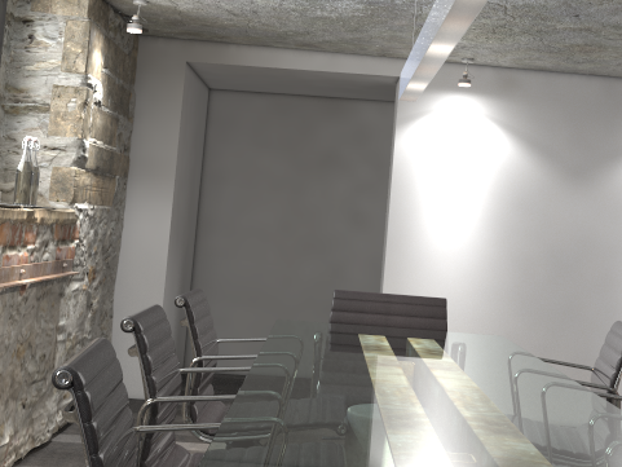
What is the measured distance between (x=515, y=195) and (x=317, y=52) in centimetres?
149

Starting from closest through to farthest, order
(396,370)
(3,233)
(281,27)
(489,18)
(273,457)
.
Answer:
(273,457)
(396,370)
(3,233)
(489,18)
(281,27)

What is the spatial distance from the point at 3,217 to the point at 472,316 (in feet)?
11.1

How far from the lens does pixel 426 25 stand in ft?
11.2

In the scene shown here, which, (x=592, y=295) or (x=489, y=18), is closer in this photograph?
(x=489, y=18)

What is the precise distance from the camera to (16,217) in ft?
14.7

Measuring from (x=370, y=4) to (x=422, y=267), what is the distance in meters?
2.06

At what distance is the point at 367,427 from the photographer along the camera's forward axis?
2.27 meters

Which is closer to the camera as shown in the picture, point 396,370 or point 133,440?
point 133,440

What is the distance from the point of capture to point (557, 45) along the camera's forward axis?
19.6 ft

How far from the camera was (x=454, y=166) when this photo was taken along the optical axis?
6913mm

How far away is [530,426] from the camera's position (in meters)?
2.41

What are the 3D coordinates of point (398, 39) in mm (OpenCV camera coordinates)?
(483, -1068, 6250)

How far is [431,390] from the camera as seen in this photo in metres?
2.87

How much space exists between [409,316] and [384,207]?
3598 millimetres

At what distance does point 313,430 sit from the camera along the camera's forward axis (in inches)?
86.7

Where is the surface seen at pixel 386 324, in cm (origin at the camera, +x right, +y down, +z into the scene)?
(31, 37, 472)

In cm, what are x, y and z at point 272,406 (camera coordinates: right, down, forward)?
(-8, 36, 245)

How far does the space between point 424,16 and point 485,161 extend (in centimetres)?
162

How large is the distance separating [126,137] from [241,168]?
167cm

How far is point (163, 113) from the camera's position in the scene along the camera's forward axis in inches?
273

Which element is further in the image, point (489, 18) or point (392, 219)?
point (392, 219)

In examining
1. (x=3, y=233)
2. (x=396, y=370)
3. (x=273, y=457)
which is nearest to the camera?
(x=273, y=457)
